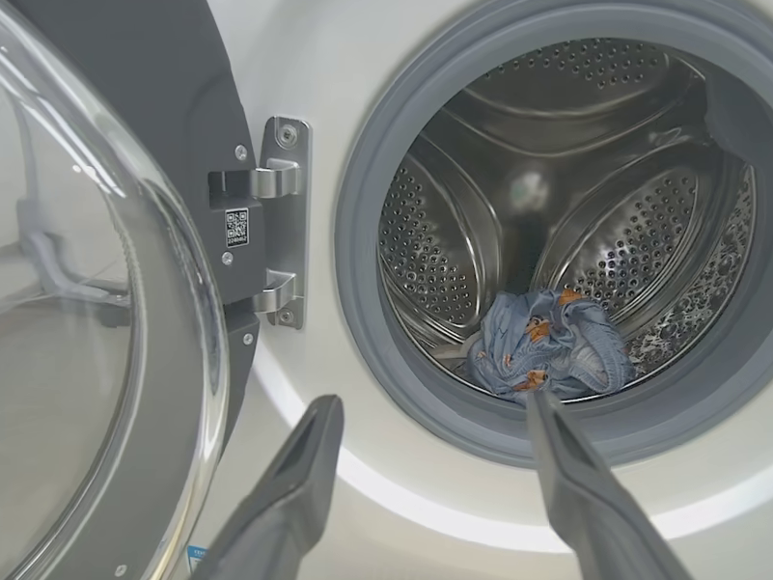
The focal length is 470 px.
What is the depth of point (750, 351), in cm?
29.0
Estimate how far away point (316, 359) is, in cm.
31.1
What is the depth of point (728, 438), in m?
0.317
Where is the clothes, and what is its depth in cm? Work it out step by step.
Location: (547, 342)
Endpoints: (465, 354), (621, 335)
Apparent size = √((621 - 465)² + (354 - 335)²) = 157 px
Real size ≈ 13.0 cm
Depth = focal length × real size / apparent size = 470 × 13.0 / 157 = 38.9 cm
